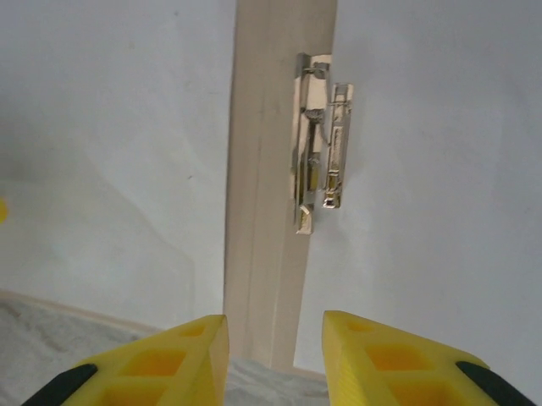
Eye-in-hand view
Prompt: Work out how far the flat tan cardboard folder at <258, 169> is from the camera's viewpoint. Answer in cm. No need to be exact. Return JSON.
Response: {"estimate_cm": 20}

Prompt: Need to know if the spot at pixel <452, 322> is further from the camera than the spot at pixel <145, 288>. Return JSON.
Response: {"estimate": false}

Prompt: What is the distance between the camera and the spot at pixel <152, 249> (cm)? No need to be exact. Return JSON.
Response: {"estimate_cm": 24}

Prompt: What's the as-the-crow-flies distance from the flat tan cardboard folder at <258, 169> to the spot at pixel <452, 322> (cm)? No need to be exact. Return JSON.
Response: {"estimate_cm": 15}

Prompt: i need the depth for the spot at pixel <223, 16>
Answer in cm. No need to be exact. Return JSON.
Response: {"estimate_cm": 19}

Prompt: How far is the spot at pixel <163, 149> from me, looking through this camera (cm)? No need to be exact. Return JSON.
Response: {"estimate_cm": 22}

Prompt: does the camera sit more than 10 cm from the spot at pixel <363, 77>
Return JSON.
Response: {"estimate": true}

